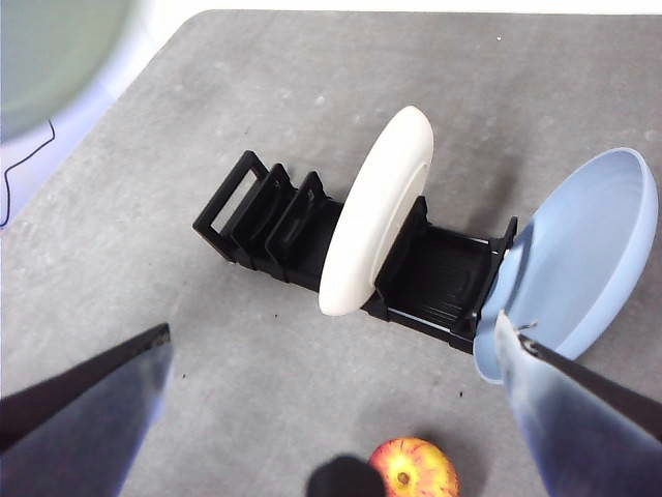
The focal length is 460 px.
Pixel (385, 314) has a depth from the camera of 47 centimetres.
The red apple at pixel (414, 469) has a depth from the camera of 34 centimetres.
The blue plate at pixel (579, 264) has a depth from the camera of 36 centimetres.
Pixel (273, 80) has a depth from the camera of 75 centimetres.
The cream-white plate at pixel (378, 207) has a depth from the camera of 33 centimetres.
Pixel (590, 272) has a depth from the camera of 33 centimetres.
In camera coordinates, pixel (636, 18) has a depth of 58 centimetres.
